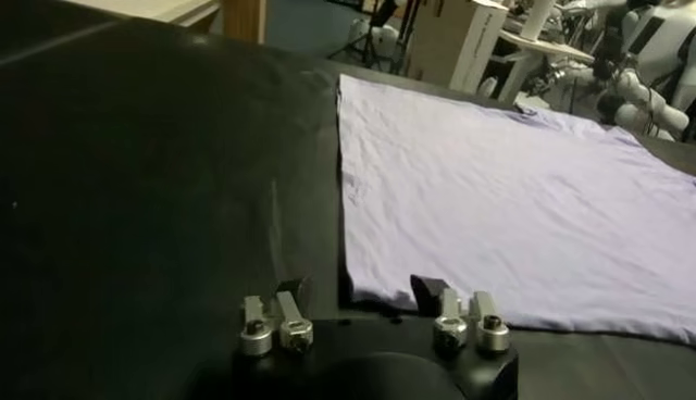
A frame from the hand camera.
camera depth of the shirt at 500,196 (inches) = 15
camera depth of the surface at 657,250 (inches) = 14
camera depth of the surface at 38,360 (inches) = 6
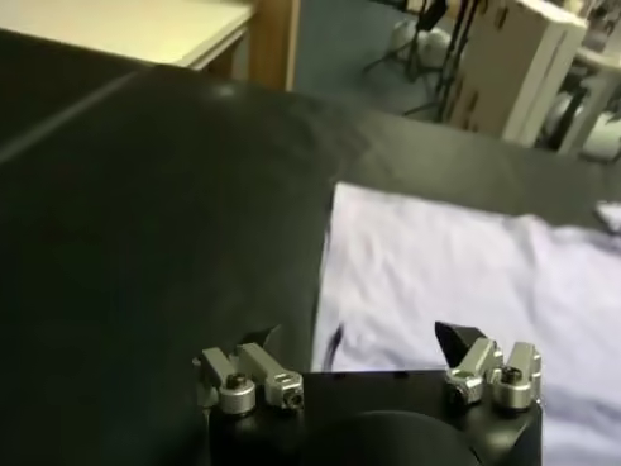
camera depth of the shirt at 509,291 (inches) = 14
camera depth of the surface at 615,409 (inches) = 11
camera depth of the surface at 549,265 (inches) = 15
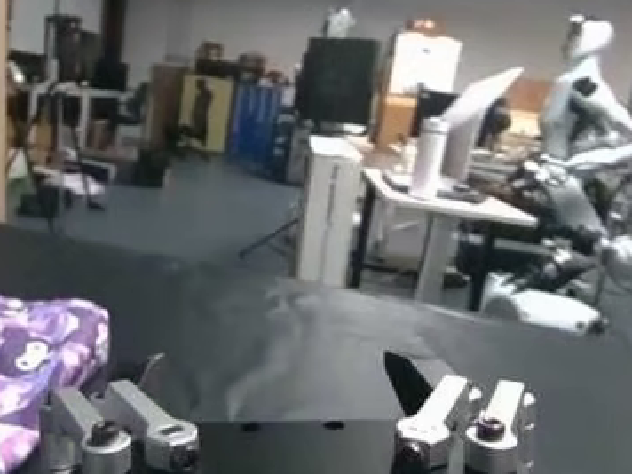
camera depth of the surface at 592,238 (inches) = 61
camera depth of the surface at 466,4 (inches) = 274
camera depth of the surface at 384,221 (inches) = 159
